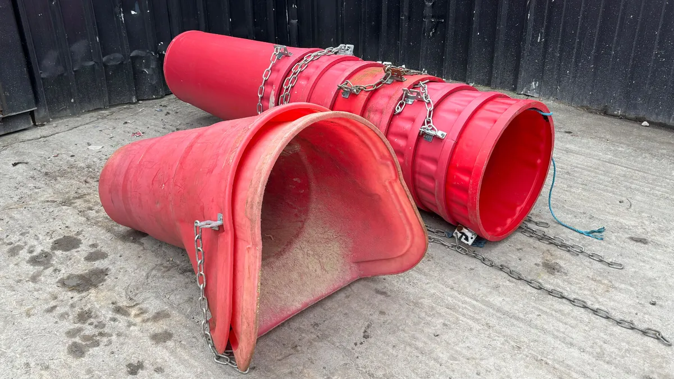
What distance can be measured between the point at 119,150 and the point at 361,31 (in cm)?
410

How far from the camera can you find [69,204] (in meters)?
3.62

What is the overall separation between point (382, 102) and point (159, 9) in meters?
3.51

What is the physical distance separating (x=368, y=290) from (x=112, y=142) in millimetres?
3062

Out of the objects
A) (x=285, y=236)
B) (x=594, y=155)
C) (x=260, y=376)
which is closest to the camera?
(x=260, y=376)

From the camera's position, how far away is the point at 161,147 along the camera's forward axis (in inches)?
109

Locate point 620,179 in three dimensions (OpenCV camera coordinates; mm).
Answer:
(2172, -78, 3951)

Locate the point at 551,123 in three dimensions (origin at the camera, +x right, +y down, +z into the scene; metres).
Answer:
(1.29, -0.39, 3.09)

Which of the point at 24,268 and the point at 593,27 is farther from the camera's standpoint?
the point at 593,27

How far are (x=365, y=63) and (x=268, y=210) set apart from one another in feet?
4.40

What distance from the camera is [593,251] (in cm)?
311

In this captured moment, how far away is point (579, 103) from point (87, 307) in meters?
4.95

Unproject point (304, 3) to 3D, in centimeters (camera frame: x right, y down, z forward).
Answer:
(-41, -236, 654)

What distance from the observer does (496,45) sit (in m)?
5.67

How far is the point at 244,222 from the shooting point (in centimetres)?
196

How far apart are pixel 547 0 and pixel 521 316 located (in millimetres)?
3844

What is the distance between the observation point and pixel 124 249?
3.13 meters

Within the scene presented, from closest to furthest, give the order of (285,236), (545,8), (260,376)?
(260,376) < (285,236) < (545,8)

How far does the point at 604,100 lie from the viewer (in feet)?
17.1

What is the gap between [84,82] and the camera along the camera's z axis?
5246mm

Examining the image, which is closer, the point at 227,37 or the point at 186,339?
the point at 186,339

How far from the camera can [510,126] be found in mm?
3465

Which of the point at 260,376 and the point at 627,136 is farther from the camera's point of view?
the point at 627,136
